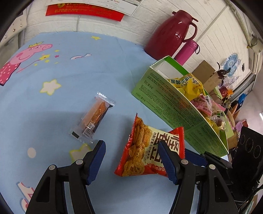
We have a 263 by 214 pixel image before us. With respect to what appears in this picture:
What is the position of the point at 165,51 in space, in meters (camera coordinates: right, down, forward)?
(0.154, -0.293, 0.375)

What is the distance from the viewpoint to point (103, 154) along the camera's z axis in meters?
0.11

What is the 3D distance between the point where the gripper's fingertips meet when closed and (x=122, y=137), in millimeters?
19

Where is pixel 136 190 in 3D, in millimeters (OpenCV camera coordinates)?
(6, 100, 110)

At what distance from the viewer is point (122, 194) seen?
100mm

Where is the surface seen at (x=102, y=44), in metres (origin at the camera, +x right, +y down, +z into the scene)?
(-0.104, -0.246, 0.278)

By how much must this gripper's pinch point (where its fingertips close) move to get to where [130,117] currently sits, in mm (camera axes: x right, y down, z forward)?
(-3, -31, 38)

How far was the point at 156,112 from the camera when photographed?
7.72 inches

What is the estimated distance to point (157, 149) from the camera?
0.12 meters

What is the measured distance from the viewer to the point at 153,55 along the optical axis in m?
0.40

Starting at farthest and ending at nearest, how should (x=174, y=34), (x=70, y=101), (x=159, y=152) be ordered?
1. (x=174, y=34)
2. (x=70, y=101)
3. (x=159, y=152)

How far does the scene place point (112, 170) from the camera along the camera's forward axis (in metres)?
0.11

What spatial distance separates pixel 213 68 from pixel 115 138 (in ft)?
2.78

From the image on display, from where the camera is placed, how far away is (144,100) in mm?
193

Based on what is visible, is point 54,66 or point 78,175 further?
point 54,66

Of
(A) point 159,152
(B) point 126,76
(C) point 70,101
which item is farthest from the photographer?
(B) point 126,76

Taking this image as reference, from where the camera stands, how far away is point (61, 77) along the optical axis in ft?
0.48

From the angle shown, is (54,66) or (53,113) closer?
(53,113)

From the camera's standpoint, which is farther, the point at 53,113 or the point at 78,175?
the point at 53,113

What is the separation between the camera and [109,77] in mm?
198

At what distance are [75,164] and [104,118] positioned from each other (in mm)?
86

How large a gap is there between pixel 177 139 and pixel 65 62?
0.870ft

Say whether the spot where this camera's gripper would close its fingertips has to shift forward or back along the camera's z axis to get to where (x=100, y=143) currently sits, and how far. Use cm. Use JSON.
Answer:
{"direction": "back", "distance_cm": 2.0}

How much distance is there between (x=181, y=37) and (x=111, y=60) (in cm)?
34.8

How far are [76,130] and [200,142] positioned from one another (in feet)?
0.77

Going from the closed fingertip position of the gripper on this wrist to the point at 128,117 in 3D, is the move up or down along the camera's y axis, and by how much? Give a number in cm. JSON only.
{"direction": "up", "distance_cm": 3.2}

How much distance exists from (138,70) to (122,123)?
7.19 inches
